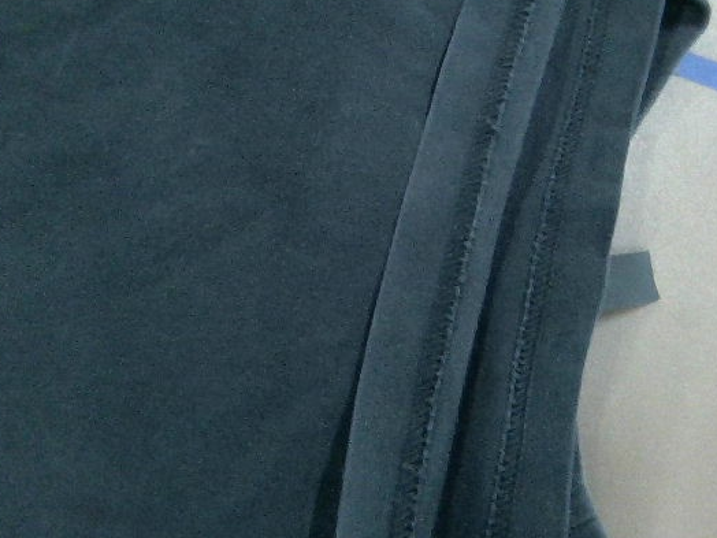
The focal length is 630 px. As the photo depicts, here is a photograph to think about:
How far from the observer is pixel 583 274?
185 mm

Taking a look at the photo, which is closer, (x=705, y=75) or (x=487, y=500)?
(x=487, y=500)

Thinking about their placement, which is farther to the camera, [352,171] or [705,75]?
[705,75]

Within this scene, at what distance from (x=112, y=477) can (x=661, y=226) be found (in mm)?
183

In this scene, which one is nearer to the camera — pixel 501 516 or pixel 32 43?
pixel 501 516

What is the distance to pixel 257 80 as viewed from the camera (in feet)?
0.643

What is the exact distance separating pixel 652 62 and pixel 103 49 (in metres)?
0.175

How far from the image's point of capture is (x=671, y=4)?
20.5 cm

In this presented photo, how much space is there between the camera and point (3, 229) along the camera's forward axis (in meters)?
0.186

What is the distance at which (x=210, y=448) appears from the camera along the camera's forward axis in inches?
7.02

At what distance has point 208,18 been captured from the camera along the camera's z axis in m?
0.199

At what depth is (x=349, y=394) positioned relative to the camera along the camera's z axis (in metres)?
0.182

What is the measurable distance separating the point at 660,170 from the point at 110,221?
17.5 centimetres

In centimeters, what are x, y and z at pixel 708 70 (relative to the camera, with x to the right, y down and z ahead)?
(12.0, -6.8, 21.3)

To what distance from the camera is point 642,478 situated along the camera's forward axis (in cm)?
19.0

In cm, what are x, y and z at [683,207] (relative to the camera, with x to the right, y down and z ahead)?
(10.7, -2.0, 20.5)

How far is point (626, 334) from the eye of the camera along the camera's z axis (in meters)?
0.197

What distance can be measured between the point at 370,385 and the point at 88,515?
0.275ft

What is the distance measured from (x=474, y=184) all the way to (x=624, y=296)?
5.8 centimetres

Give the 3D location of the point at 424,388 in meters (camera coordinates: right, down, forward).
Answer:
(0.019, 0.034, 0.181)
